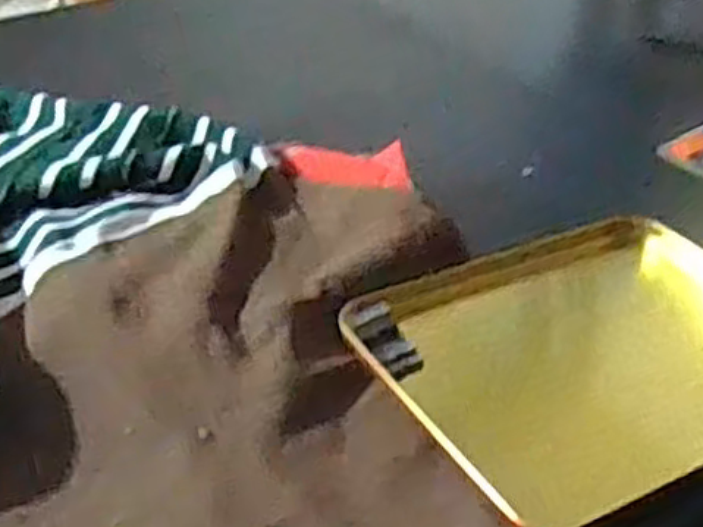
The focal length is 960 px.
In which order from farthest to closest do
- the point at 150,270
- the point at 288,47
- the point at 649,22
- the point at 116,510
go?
the point at 649,22, the point at 288,47, the point at 150,270, the point at 116,510

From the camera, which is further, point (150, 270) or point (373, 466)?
point (150, 270)

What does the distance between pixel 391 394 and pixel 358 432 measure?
0.029 metres

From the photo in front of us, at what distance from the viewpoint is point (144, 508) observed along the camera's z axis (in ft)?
1.454

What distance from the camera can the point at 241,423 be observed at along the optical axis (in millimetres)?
487

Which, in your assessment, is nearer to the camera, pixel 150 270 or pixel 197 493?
pixel 197 493

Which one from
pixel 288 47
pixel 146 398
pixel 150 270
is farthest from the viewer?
pixel 288 47

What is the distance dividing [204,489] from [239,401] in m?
0.058

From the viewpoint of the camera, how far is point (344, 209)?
0.627m

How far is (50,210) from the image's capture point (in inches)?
24.83

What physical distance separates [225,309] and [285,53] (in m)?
0.453

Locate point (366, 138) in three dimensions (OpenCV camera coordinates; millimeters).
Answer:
(14, -119, 940)

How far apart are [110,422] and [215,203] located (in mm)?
190

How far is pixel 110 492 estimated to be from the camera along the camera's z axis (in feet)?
1.478

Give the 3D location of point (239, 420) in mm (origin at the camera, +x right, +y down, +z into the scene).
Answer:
(-57, 80, 489)

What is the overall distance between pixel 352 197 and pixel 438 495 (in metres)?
0.244

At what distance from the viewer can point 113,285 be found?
1.841ft

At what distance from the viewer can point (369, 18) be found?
94.2 cm

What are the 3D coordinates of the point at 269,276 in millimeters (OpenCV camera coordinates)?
(-48, 8, 573)

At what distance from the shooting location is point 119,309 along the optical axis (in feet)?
1.793

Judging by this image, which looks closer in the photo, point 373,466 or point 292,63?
point 373,466

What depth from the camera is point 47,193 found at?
25.04 inches

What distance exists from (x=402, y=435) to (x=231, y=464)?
8.6 cm
